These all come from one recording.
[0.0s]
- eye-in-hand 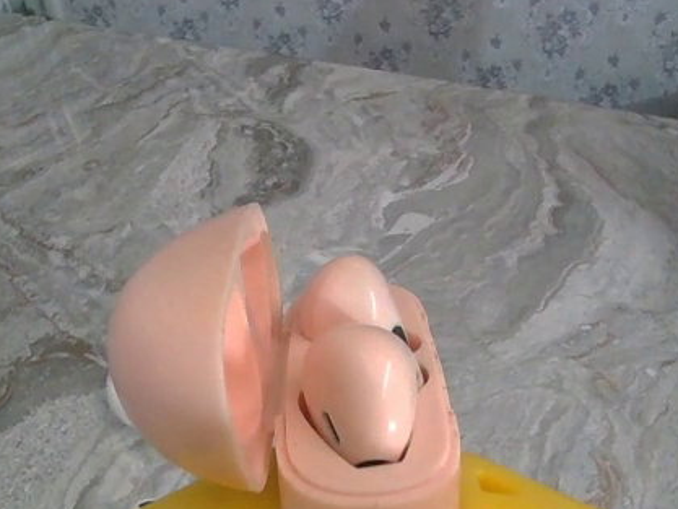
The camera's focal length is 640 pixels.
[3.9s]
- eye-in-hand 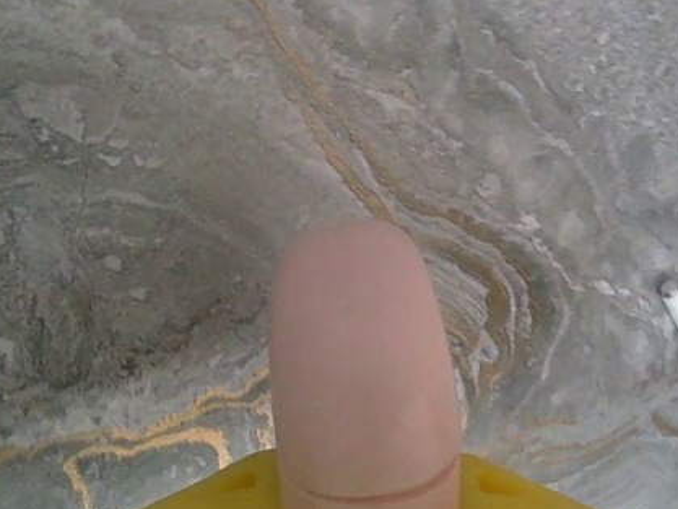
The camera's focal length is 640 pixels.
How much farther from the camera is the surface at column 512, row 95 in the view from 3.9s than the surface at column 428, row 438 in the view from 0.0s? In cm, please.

7.5 cm

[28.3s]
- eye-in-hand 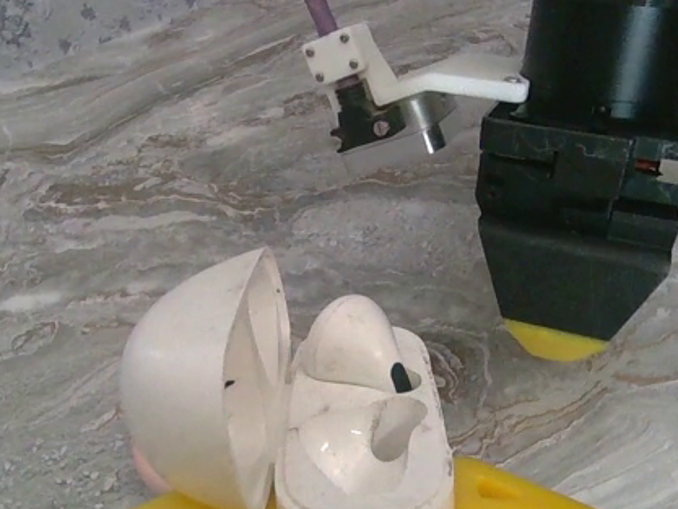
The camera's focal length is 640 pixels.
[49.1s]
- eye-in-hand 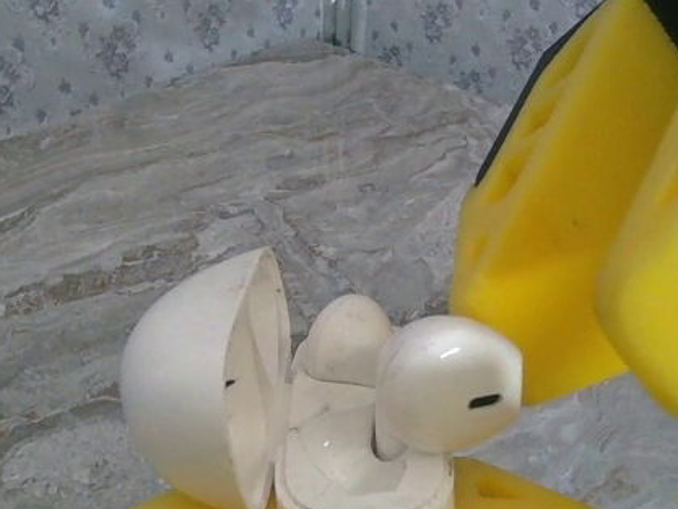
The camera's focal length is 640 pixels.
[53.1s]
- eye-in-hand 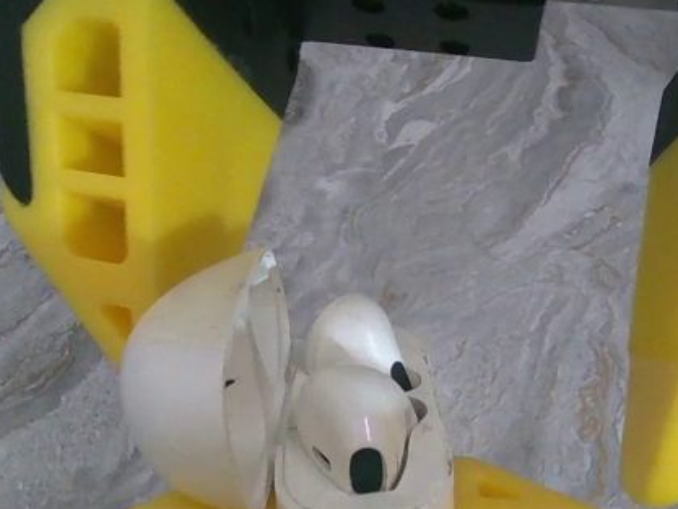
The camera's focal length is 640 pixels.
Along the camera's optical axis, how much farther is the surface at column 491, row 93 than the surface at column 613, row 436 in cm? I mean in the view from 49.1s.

43.0 cm

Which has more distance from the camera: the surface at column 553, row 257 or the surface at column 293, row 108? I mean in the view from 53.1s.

the surface at column 293, row 108

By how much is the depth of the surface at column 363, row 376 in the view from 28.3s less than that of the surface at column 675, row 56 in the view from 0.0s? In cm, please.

51.1 cm

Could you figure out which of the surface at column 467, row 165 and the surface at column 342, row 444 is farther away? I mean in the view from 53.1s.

the surface at column 467, row 165

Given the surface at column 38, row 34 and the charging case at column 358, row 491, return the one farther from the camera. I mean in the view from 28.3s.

the surface at column 38, row 34

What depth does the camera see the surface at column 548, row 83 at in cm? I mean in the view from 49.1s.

10.4 cm

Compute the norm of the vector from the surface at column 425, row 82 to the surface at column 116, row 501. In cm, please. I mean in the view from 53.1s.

33.4 cm

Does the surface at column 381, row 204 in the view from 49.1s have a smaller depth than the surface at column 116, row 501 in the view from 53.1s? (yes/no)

no

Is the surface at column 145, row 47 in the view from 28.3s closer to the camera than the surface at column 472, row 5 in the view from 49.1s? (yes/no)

yes

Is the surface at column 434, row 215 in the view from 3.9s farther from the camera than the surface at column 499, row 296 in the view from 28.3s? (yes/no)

no

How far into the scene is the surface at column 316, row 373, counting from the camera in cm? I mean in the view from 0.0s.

6.9 cm

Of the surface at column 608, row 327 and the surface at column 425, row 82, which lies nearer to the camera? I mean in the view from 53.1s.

the surface at column 608, row 327

